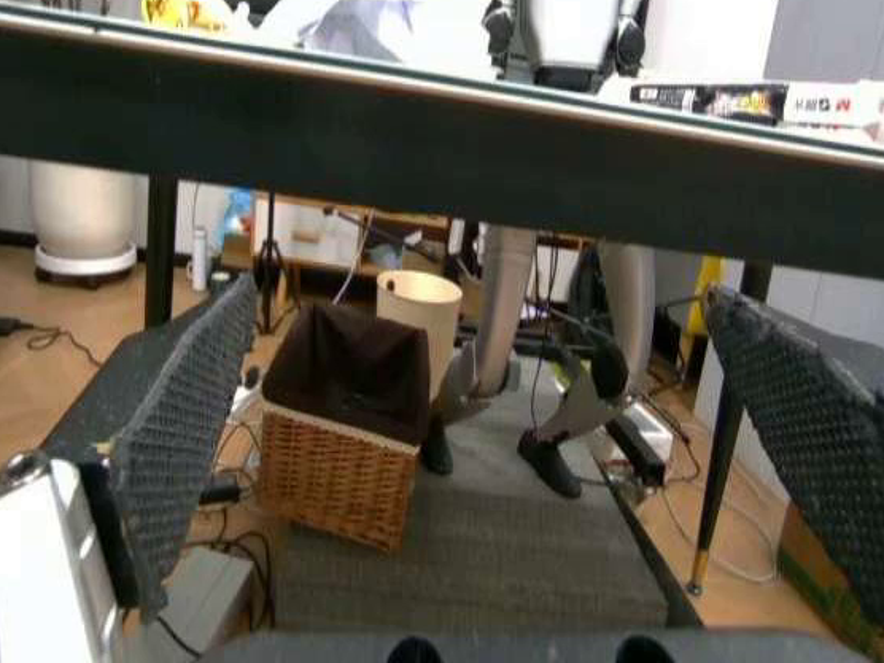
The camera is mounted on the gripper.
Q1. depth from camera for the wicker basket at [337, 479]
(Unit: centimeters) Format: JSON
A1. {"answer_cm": 100.0}

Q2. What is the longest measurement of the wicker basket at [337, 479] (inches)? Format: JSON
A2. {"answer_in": 11.4}

